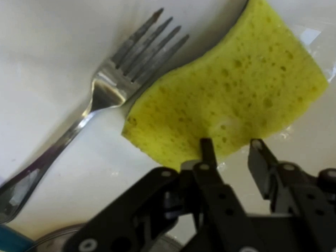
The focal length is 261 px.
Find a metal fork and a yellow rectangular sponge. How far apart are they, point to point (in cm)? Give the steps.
Metal fork: pixel (106, 93), depth ~ 17.0 cm
Yellow rectangular sponge: pixel (236, 81), depth ~ 15.6 cm
Offset across the image ~ 8.2 cm
Depth offset = 17.0 - 15.6 = 1.4 cm
Straight-line distance = sqrt(offset across the image**2 + depth offset**2) = sqrt(8.2**2 + 1.4**2) = 8.3 cm
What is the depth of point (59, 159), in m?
0.193
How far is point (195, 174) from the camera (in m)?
0.122
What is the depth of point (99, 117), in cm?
18.1
